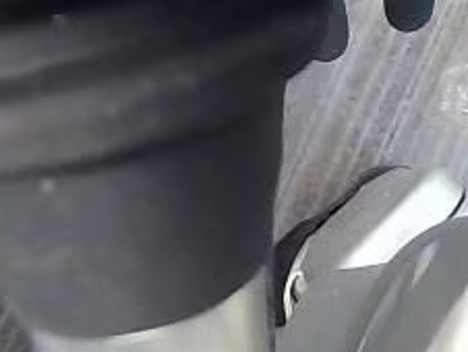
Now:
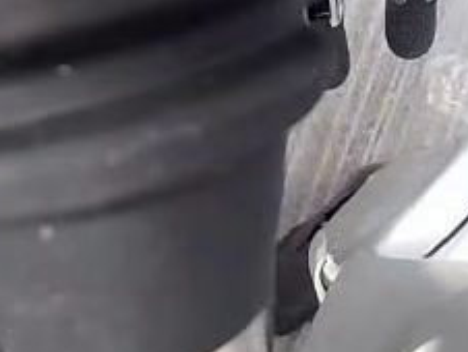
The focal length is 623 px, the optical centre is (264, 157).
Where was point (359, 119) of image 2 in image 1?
[371, 123]
